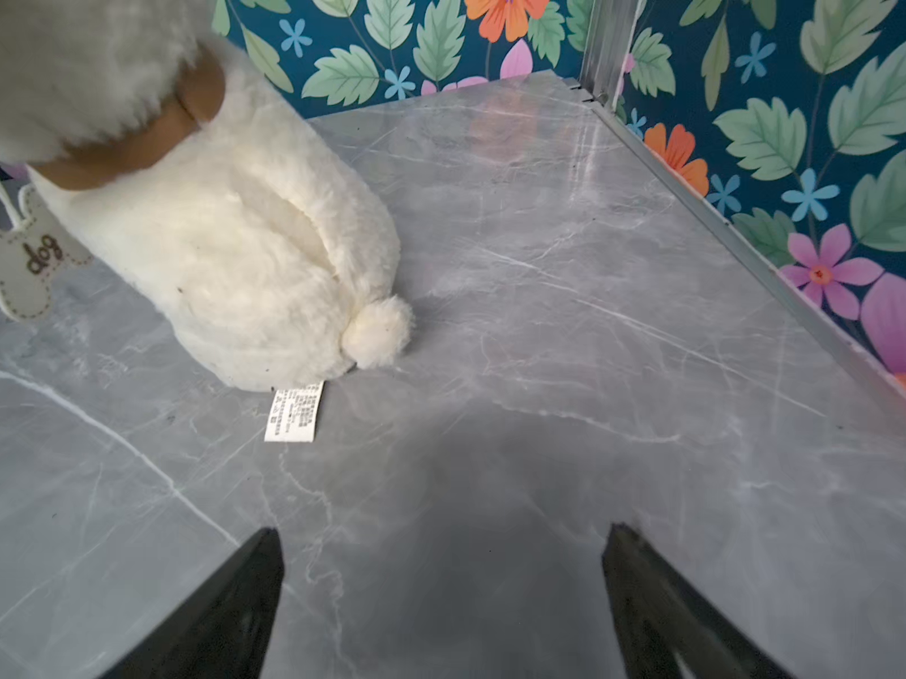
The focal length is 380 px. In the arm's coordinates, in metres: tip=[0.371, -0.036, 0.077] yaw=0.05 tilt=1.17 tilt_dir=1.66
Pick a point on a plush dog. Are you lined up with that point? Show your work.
Plush dog: pixel (236, 248)
Spot straight below the gripper: (445, 594)
Error right in the picture ≈ -0.066 m
Error up in the picture ≈ 0.084 m
Picture right, in the arm's axes = (cos(yaw), sin(yaw)) = (cos(0.05), sin(0.05)) = (0.999, 0.050)
Picture up, in the arm's axes = (-sin(yaw), cos(yaw)) = (-0.050, 0.999)
Move = error right × picture right + error up × picture up = -0.066 × (0.999, 0.050) + 0.084 × (-0.050, 0.999) = (-0.070, 0.081) m
Goal = tip + move = (0.371, -0.036) + (-0.070, 0.081) = (0.301, 0.045) m
Distance to move = √((-0.070)² + 0.081²) = 0.107 m
Lined up (within 0.02 m)? 0.107 ≥ 0.02, so no
